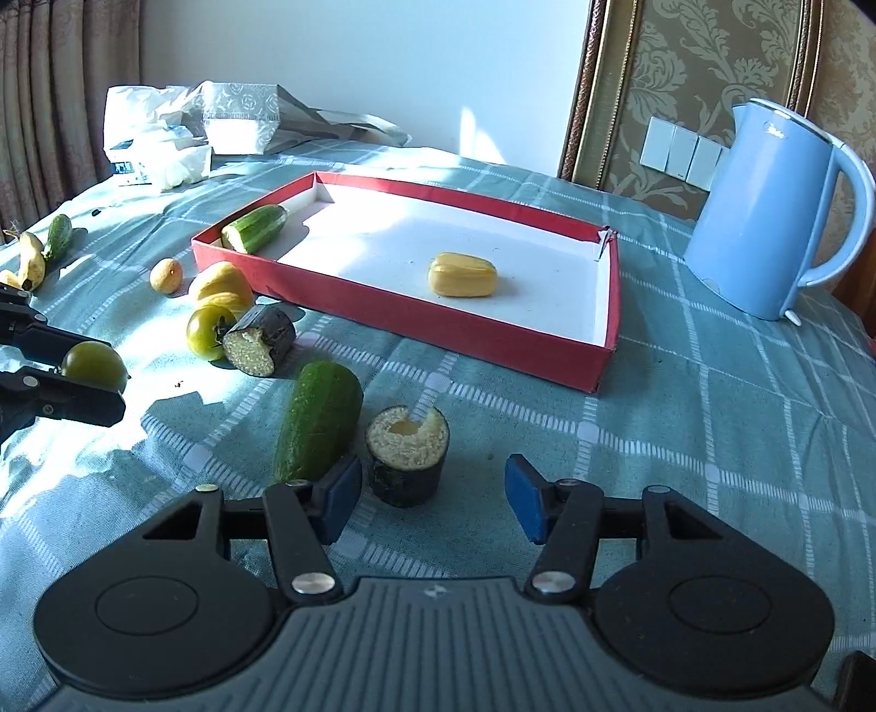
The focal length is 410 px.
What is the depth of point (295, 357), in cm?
24.0
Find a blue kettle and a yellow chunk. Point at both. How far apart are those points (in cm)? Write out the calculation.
Blue kettle: pixel (761, 220), depth ≈ 30.5 cm
Yellow chunk: pixel (454, 275), depth ≈ 28.0 cm
Offset across the image ≈ 33.8 cm
Depth offset = 30.5 − 28.0 = 2.5 cm
Straight-line distance = √(offset across the image² + depth offset²) = √(33.8² + 2.5²) = 33.9 cm
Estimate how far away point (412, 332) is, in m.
0.253
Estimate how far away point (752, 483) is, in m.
0.193
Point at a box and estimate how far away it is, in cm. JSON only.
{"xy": [354, 251], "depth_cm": 33.1}
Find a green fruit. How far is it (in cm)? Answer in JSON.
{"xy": [92, 362], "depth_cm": 13.3}
